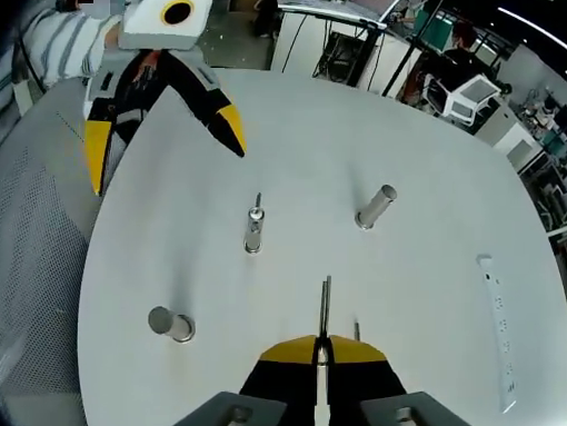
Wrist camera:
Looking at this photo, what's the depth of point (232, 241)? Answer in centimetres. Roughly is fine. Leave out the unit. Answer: 24
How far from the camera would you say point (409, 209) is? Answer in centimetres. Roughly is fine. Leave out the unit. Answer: 32
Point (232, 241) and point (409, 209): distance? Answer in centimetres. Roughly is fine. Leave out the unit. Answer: 25
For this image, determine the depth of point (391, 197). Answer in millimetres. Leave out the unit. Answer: 231
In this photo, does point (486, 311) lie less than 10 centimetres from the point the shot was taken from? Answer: No.
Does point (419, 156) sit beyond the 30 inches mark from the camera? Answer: No.
